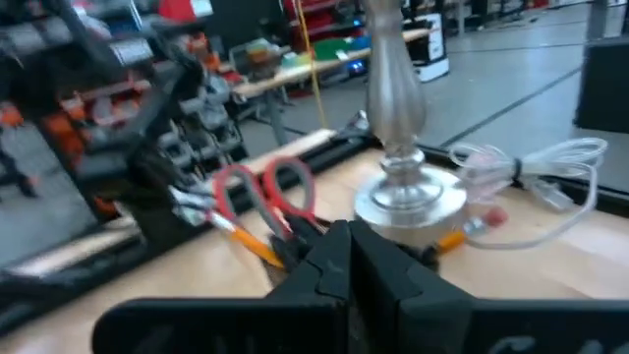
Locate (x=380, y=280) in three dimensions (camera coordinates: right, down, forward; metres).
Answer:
(0.013, 0.021, 0.065)

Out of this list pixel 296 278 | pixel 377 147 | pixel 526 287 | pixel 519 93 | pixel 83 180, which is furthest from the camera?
pixel 519 93

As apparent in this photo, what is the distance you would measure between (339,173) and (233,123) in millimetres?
1685

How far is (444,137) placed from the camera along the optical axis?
2.406 metres

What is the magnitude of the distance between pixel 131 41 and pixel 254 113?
3.173m

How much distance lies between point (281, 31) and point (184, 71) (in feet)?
10.012

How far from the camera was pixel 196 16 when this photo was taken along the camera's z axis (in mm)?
1812

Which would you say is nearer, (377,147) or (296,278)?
(296,278)

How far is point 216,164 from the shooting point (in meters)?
2.056

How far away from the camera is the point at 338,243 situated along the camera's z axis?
0.083 m

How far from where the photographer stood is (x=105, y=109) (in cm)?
177.9

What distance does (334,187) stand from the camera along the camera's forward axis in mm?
474

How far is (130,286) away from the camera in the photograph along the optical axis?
0.376 metres

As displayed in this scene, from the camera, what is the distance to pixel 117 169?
1.178ft

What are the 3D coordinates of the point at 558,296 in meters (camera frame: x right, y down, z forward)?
(0.189, 0.092, 0.242)

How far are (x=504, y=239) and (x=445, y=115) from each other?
107.42 inches

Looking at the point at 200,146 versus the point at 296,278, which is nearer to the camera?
the point at 296,278

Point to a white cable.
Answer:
(532,168)
